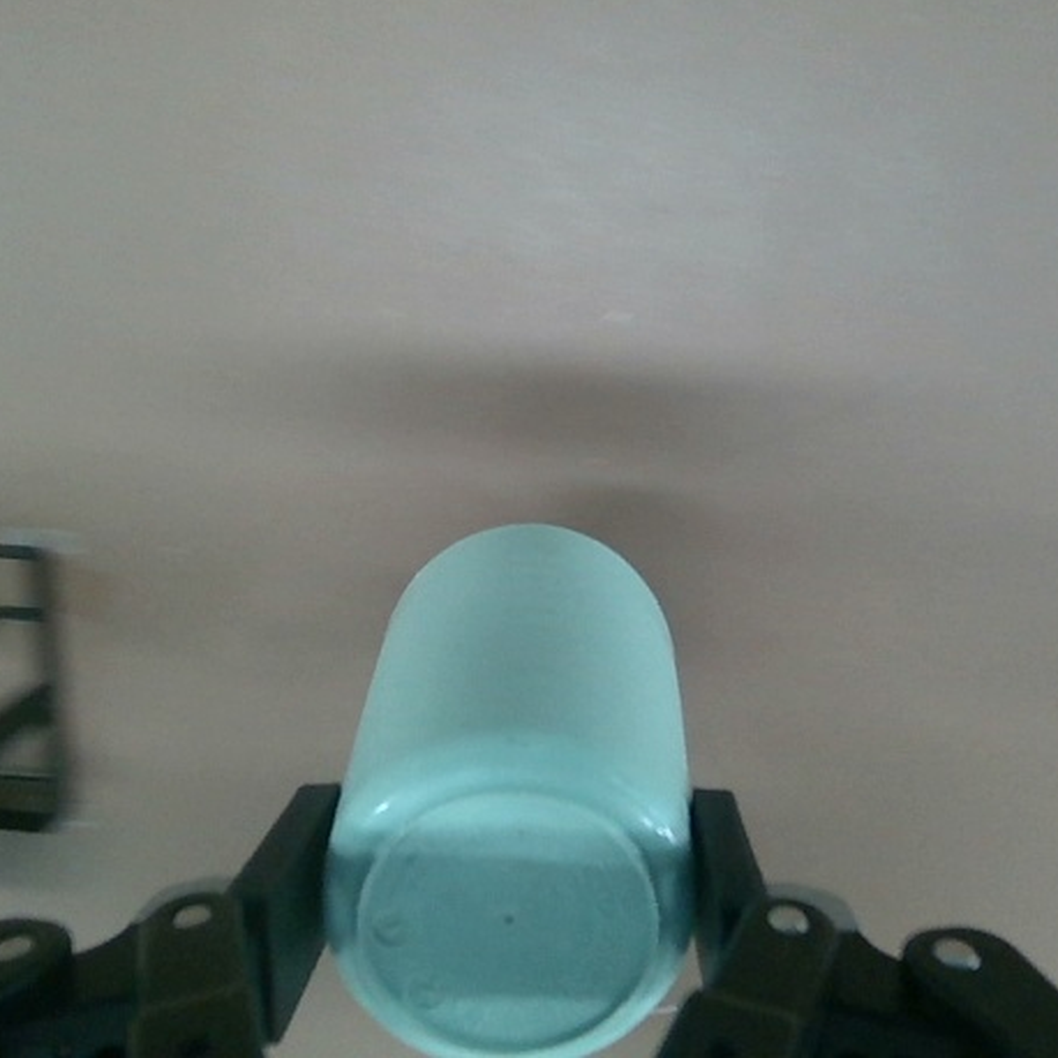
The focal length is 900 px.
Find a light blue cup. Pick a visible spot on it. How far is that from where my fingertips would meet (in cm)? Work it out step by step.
Where the fingertips would meet: at (522, 832), depth ≈ 16.4 cm
Light blue cup: at (511, 883), depth ≈ 13.2 cm
Forward = object depth − fingertip depth = 13.2 − 16.4 = -3.2 cm
Right of the fingertips ≈ 0.1 cm
Down from the fingertips ≈ -0.4 cm
Straight-line distance = √(forward² + right² + down²) = √((-3.2)² + 0.1² + (-0.4)²) = 3.2 cm
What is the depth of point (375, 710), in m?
0.162
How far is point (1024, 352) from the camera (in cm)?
34.8
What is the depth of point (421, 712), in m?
0.149
